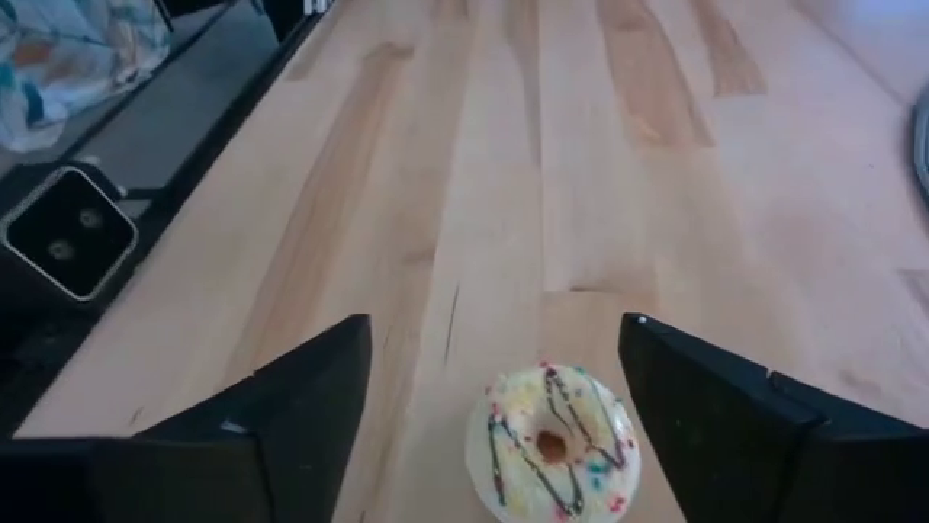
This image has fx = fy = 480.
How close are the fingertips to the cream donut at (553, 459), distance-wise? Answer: Roughly 0.042 metres.
